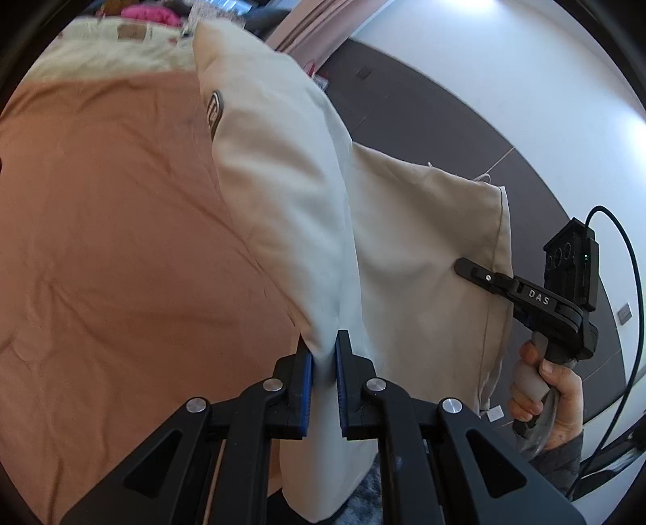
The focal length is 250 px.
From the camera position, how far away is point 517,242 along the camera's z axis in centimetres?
88.6

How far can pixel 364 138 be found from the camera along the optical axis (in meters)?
1.281

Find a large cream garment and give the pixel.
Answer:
(412,250)

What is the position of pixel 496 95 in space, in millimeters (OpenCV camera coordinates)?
(899, -924, 792)

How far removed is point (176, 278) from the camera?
29.9cm

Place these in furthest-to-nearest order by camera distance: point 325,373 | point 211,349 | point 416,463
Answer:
point 211,349, point 325,373, point 416,463

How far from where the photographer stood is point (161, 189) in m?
0.360

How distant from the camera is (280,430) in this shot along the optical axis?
61 millimetres

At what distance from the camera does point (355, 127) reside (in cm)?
130.0

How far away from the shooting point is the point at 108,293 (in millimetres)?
217

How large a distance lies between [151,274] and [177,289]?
43 mm

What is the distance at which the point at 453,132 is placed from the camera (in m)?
0.982

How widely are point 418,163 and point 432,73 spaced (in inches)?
23.79

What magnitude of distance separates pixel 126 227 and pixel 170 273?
0.349 ft

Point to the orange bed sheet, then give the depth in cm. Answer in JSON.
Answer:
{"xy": [121, 250], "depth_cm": 25.9}

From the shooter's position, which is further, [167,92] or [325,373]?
[167,92]

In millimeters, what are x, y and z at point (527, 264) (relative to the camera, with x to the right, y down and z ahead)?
(950, -43, 865)

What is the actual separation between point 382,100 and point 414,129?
287 mm

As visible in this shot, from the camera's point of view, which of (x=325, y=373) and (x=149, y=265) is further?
(x=149, y=265)
